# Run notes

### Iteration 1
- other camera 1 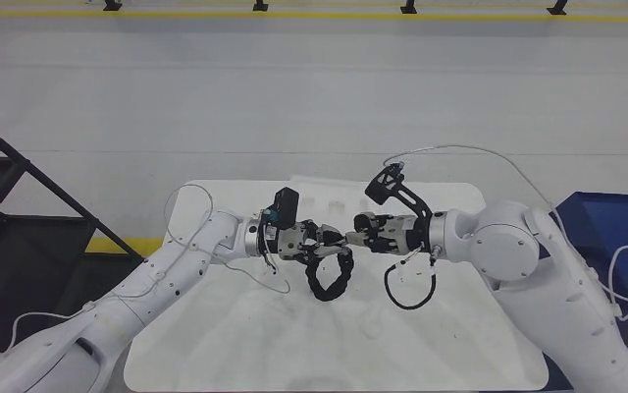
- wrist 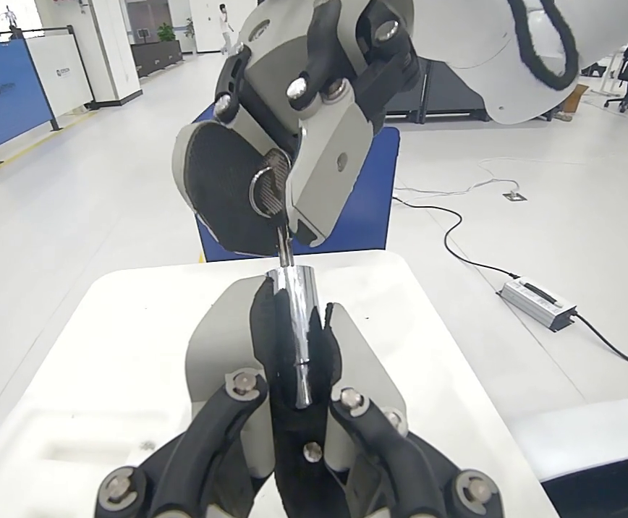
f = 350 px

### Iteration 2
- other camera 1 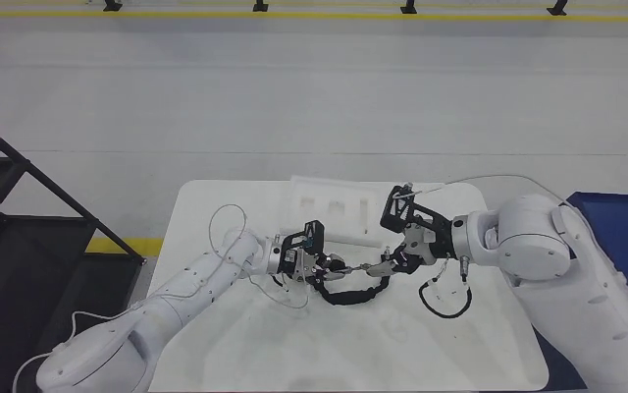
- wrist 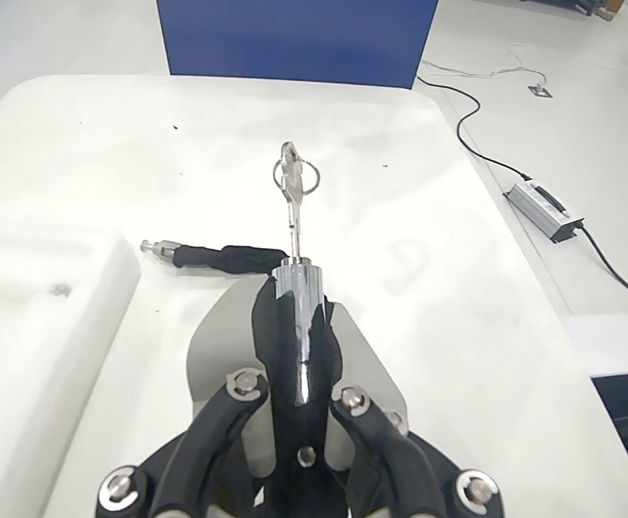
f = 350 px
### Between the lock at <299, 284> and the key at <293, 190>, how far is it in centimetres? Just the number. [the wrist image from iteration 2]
4.4

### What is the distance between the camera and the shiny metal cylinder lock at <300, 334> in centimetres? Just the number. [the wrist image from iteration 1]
11.4

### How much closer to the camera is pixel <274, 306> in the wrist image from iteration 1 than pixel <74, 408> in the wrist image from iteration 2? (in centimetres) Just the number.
7.2

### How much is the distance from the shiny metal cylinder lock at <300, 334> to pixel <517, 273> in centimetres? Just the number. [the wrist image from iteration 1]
189.5

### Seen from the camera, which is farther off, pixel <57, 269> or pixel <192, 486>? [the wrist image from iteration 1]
pixel <57, 269>

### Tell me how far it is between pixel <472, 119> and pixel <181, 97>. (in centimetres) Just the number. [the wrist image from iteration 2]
180.3

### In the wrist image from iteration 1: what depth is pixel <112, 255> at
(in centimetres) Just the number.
187.6

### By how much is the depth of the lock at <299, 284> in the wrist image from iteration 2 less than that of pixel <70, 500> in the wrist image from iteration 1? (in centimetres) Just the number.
15.3

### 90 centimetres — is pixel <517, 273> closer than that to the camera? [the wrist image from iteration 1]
No

